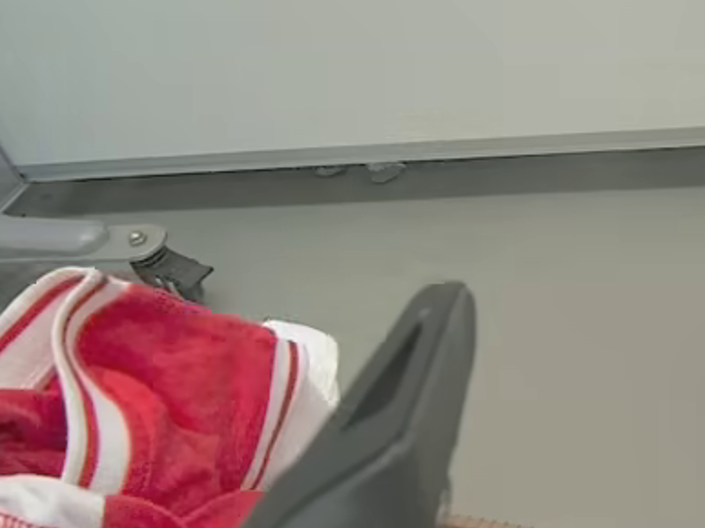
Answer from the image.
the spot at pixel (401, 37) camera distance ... 31.0 inches.
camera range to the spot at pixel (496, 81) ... 30.9 inches.
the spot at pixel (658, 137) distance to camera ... 30.2 inches.
